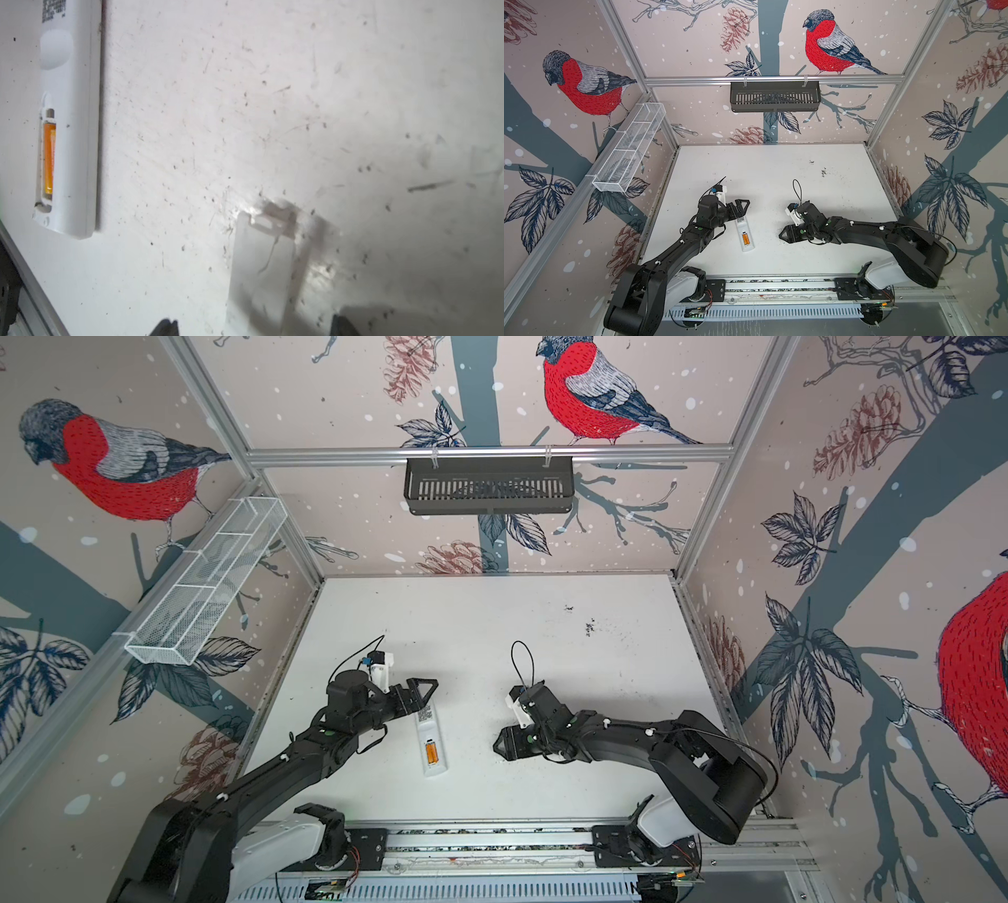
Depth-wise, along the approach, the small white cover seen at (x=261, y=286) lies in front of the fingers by 1.7 cm.
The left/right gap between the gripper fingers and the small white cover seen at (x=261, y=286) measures 0.4 cm right.
